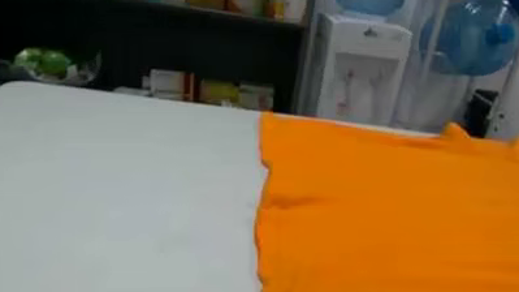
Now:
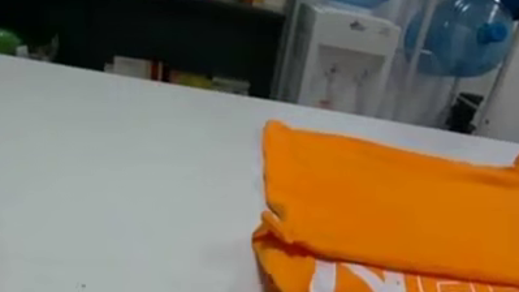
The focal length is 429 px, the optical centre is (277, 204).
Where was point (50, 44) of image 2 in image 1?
[94, 60]
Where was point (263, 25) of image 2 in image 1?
[284, 36]
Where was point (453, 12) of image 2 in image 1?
[462, 15]
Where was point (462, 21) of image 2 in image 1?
[471, 23]
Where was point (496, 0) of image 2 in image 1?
[504, 2]
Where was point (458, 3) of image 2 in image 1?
[468, 6]
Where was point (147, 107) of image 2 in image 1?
[188, 127]
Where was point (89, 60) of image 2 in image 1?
[128, 74]
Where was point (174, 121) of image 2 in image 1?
[210, 138]
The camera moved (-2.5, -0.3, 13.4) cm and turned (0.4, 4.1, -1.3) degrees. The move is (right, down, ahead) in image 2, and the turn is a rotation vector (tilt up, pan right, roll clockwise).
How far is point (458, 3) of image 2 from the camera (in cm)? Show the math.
Match in image 1: (468, 6)
Lens distortion: small
Corrected for the turn = (468, 6) rotated by (-0.4, -4.1, 1.3) degrees = (436, 19)
Shift in x = 436 − 458 = -22 px
Pixels from centre = 436 − 277 = 159 px
Depth = (focal length × move right − pixels from centre × move ahead) ÷ shift = (429 × (-2.5) − 159 × 13.4) ÷ (-22) = (-1072.5 − 2130.6) ÷ (-22) = -3203.1 ÷ (-22) = 145.6 cm
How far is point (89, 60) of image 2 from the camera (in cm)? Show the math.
Match in image 1: (128, 74)
Lens distortion: small
Corrected for the turn = (128, 74) rotated by (-0.4, -4.1, 1.3) degrees = (96, 70)
Shift in y = 70 − 60 = 10 px
Pixels from centre = 70 − 204 = -134 px
Depth = (focal length × move down − pixels from centre × move ahead) ÷ shift = (429 × (-0.3) − (-134) × 13.4) ÷ 10 = (-128.7 − (-1795.6)) ÷ 10 = 1666.9 ÷ 10 = 166.7 cm
